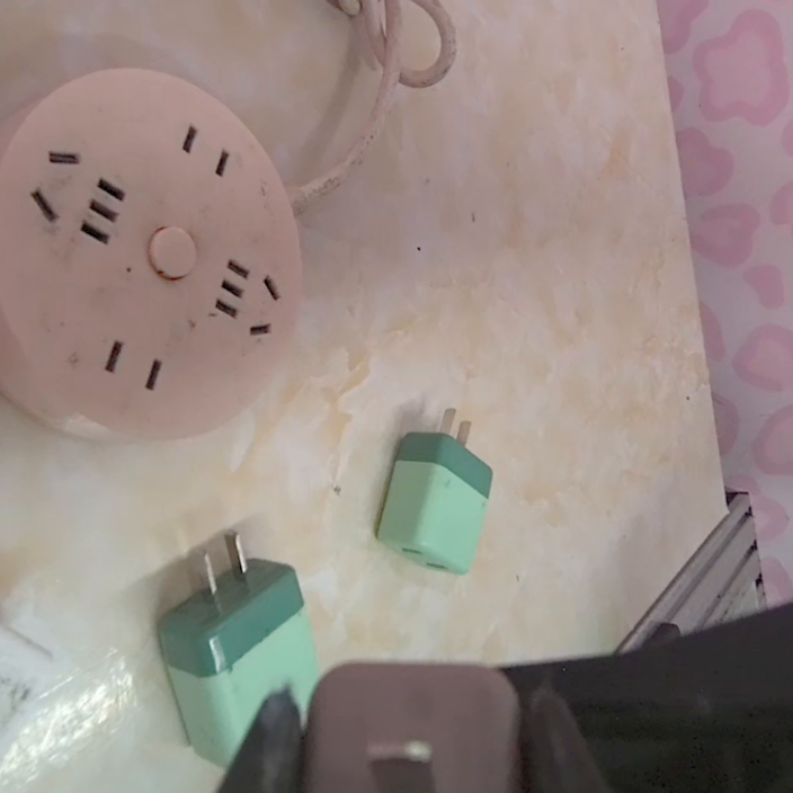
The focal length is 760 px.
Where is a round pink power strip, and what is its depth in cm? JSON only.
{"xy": [123, 232], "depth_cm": 20.6}
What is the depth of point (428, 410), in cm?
34.3
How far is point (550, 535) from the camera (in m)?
0.41
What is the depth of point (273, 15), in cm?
29.3
